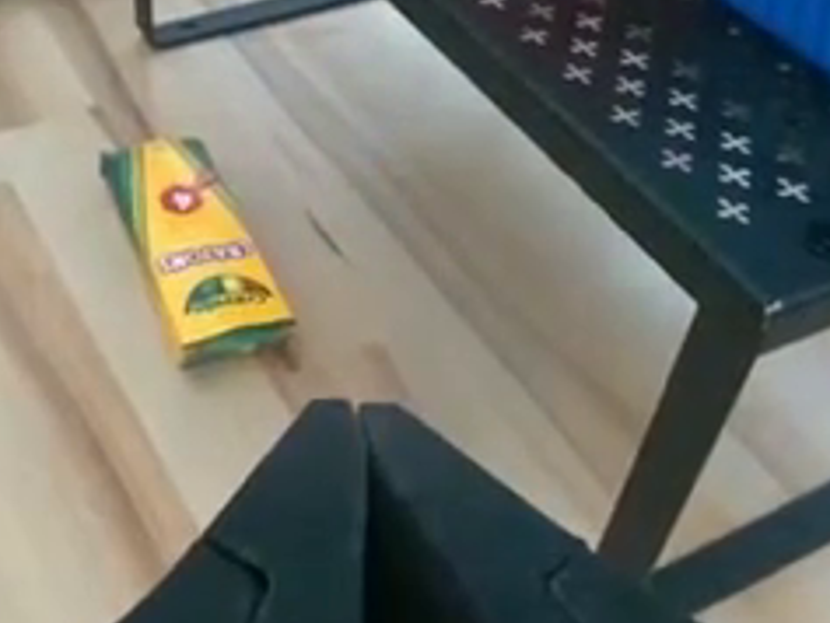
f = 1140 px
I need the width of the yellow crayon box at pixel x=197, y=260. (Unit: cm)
3.7 cm.

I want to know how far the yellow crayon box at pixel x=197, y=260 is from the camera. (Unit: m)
0.372 m.

